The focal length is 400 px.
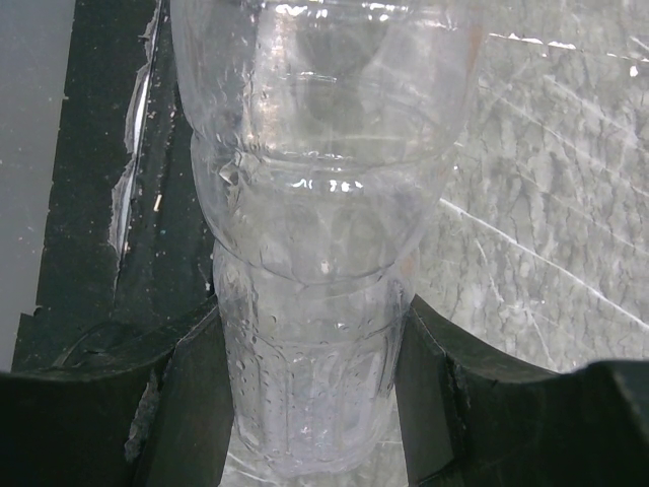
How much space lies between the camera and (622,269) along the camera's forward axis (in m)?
0.27

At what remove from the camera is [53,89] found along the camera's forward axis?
0.858 feet

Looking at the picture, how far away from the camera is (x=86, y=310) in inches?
10.43

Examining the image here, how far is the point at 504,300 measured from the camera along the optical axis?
10.61 inches

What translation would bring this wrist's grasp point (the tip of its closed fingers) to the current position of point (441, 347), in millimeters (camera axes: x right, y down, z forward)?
(29, 4, -64)

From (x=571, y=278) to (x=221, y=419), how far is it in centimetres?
25.0

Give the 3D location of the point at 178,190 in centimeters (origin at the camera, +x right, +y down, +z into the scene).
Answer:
(-10.2, -3.4, 26.6)

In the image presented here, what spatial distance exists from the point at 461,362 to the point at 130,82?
275 mm

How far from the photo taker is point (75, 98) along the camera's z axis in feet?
0.86

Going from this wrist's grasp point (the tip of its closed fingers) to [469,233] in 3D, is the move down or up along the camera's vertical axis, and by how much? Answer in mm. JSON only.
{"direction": "up", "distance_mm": 24}

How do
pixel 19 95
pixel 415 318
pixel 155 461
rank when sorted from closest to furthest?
pixel 155 461
pixel 415 318
pixel 19 95

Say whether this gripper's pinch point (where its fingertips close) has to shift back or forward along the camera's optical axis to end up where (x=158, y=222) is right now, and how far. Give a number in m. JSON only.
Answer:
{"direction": "forward", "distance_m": 0.117}

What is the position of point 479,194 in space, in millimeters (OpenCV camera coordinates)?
(99, -32, 268)

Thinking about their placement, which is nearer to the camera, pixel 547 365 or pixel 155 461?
pixel 155 461

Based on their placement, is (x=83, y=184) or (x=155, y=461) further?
(x=83, y=184)

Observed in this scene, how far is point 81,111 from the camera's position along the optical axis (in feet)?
0.86

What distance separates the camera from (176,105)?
264 millimetres

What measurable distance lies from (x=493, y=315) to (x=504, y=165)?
101 mm

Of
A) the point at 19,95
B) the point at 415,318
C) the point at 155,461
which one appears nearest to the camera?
the point at 155,461

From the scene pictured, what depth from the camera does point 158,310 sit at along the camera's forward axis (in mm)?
267

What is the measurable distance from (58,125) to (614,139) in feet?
1.22

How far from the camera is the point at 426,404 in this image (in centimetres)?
9.0

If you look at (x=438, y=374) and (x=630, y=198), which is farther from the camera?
(x=630, y=198)

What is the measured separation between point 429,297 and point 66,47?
293mm

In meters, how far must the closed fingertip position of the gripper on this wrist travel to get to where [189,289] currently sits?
0.15

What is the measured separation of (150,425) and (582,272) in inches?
11.22

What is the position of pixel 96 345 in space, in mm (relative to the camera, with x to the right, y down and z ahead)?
(-157, 69, 264)
